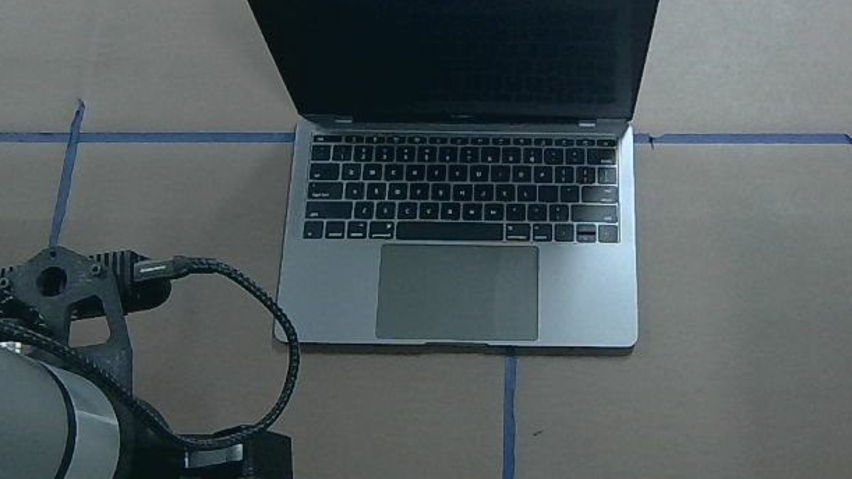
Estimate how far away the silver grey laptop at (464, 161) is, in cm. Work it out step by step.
True span ≈ 31.2 cm
Edge pixels: (292, 161), (636, 161)
Span in the image = 636 - 292 = 344 px
Focal length ≈ 980 px
Distance = focal length × true span / span in the image = 980 × 31.2 / 344 = 88.9 cm
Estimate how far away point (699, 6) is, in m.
0.948
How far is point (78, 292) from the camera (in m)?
0.467
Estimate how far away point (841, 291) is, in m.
0.851
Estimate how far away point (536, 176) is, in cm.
87.3
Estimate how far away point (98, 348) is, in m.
0.456
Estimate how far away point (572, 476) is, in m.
0.789
